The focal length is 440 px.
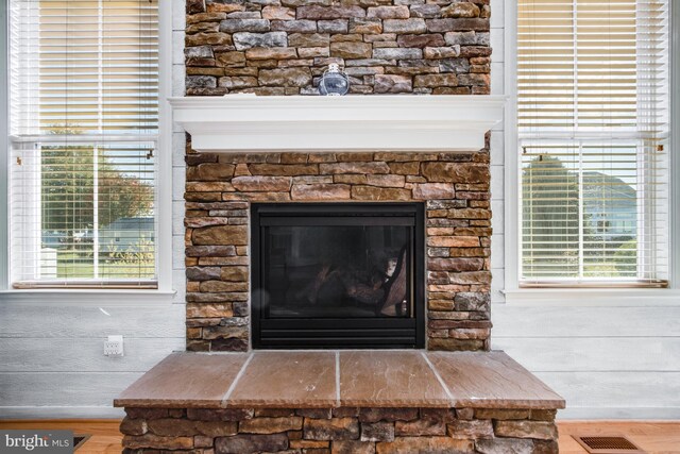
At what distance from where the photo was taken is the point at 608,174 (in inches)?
90.6

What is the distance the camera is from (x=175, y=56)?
2199 millimetres

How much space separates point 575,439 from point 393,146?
1.62 metres

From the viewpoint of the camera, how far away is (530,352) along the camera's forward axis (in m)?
2.23

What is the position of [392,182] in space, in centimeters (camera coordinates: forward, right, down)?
(217, 26, -22)

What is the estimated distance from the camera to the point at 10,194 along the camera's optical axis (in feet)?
7.53

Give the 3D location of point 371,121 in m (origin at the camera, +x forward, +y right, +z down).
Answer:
(1.95, 0.14, -0.47)

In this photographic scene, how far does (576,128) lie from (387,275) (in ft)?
4.11

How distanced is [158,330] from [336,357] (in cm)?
92

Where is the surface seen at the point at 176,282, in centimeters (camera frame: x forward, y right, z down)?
(222, -82, 28)

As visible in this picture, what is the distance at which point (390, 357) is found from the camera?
209cm

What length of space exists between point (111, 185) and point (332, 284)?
1.27m

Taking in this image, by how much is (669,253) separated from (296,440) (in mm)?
2093

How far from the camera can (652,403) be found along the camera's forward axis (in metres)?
2.25

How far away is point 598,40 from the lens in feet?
7.50

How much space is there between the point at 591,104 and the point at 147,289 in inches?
98.0

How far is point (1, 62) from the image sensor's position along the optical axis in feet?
7.48

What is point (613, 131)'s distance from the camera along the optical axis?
2.29 meters
